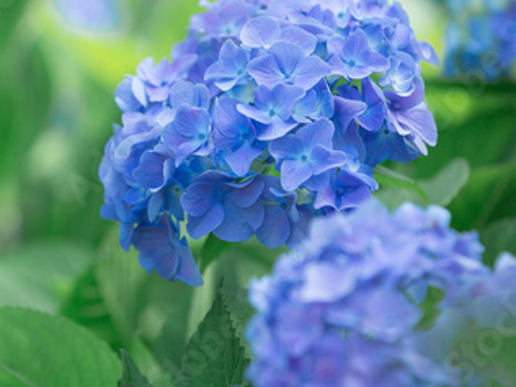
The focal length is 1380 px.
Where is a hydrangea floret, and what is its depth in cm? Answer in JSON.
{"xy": [263, 120], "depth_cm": 54.0}
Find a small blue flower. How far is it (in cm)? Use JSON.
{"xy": [288, 67], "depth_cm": 54.7}
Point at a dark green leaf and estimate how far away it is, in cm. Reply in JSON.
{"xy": [28, 276], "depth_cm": 74.9}
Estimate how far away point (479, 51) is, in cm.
72.0
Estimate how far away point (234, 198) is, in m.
0.545
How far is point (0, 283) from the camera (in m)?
0.734
